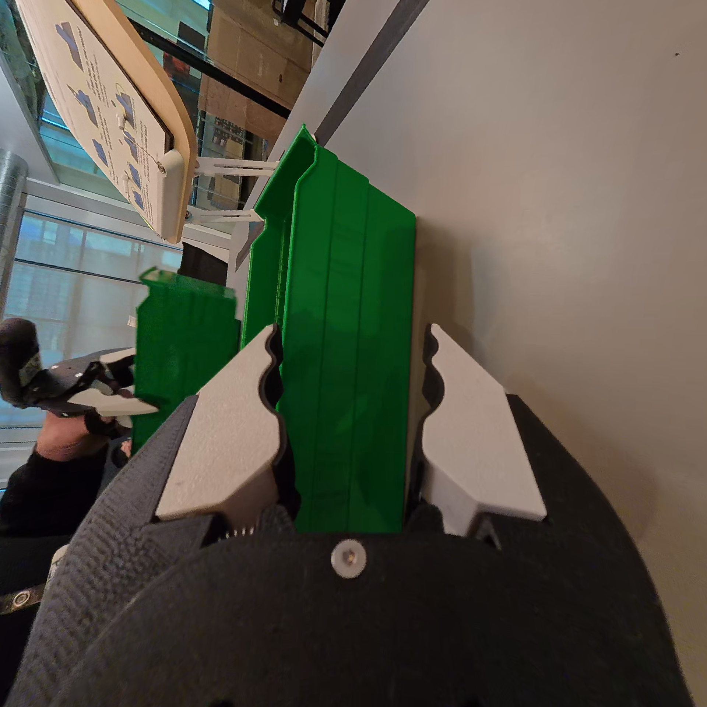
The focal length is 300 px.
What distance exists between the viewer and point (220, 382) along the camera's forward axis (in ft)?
0.308

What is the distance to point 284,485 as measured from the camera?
0.075 m

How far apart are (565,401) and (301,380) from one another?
12.3 centimetres

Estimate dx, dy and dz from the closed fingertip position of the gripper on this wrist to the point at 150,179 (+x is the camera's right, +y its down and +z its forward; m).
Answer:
(-0.283, -0.226, 0.259)

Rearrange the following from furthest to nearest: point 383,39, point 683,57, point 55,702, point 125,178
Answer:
point 125,178 → point 383,39 → point 683,57 → point 55,702

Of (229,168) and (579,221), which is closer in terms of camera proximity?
(579,221)

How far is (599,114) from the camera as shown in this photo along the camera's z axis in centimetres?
13.5

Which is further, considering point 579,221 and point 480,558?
point 579,221

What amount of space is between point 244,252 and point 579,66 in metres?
0.765

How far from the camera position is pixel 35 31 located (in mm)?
346

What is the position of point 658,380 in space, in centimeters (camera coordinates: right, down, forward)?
(11.3, 1.0, 11.0)

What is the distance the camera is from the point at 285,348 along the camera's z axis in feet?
0.482

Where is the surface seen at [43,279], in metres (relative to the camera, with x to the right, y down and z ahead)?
(-4.363, -1.043, 4.171)

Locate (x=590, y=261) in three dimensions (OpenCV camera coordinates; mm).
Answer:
(105, -41, 132)

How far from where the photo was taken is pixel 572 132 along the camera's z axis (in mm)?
144

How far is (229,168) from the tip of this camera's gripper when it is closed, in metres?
0.371

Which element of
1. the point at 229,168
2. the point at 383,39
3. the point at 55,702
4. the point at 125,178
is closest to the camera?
the point at 55,702

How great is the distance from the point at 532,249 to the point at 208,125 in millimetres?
6554

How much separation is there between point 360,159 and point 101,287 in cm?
576.9

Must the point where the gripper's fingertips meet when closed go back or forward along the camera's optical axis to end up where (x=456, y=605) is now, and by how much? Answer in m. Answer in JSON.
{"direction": "back", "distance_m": 0.108}

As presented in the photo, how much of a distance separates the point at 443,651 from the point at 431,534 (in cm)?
1.5

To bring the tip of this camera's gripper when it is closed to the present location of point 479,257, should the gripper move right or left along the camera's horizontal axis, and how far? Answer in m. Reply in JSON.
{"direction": "right", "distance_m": 0.076}

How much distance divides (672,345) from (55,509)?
0.636 metres

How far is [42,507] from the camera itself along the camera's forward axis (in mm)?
395

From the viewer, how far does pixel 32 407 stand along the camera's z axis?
3.987 meters

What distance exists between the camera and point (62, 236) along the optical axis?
432.0 centimetres

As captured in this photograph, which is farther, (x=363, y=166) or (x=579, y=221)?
(x=363, y=166)
